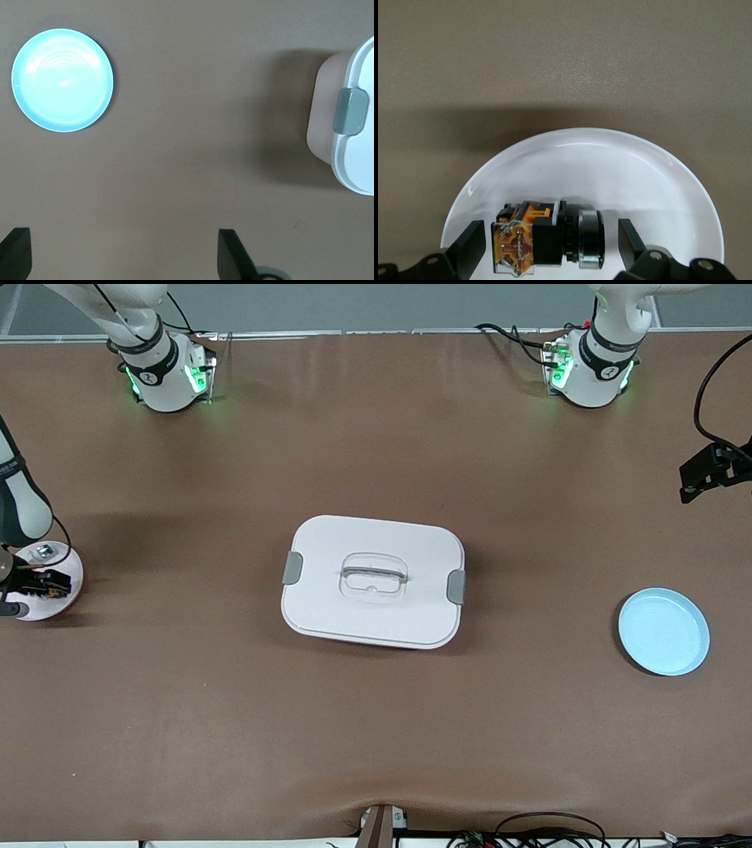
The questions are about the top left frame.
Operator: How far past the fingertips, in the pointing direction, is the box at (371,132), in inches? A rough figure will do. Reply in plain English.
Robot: In the gripper's forward direction, the gap from the tips to the box at (371,132) measures 11 inches.
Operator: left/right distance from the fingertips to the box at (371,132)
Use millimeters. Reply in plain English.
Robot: Laterally, the box at (371,132) lies away from the gripper tips by 328 millimeters right.
